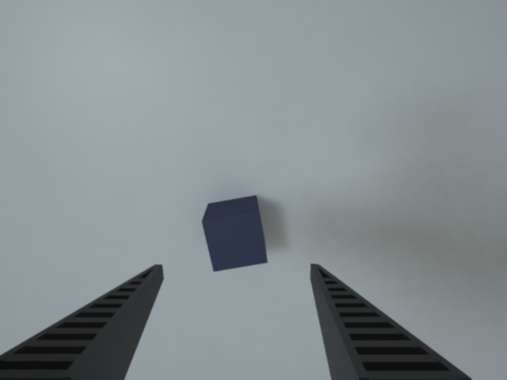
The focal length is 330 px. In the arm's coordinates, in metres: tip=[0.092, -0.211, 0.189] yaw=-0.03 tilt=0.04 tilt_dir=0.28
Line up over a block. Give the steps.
Block: pixel (234, 233)
Going straight down, the gripper lands at: (241, 178)
Error right in the image ~ -0.006 m
Error up in the image ~ -0.032 m
Image right, in the arm's axes = (cos(yaw), sin(yaw)) = (cos(-0.03), sin(-0.03)) = (1.000, -0.030)
Image up, in the arm's axes = (-sin(yaw), cos(yaw)) = (0.030, 1.000)
Move = error right * image right + error up * image up = -0.006 * (1.000, -0.030) + (-0.032) * (0.030, 1.000) = (-0.007, -0.032) m
New position = tip + move = (0.092, -0.211) + (-0.007, -0.032) = (0.085, -0.243) m
Length of the move = sqrt((-0.007)**2 + (-0.032)**2) = 0.033 m
Already lined up (within 0.02 m)? 0.033 >= 0.02, so no
